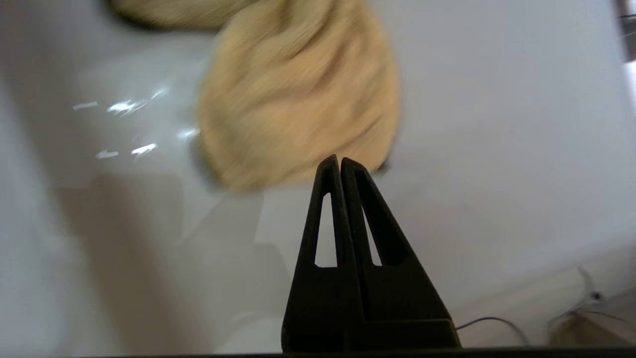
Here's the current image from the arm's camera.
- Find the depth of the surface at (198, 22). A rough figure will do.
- 8 inches
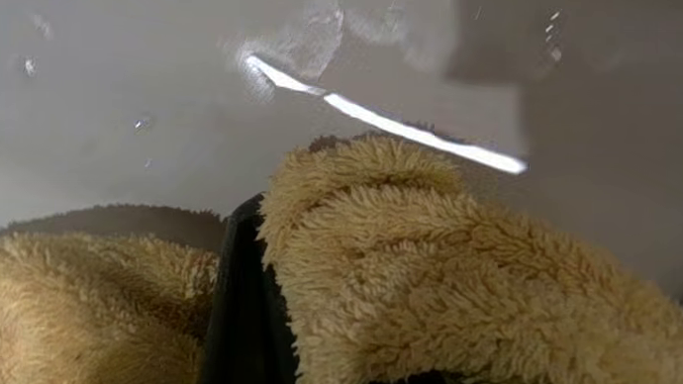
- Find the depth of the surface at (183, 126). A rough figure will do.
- 6 inches
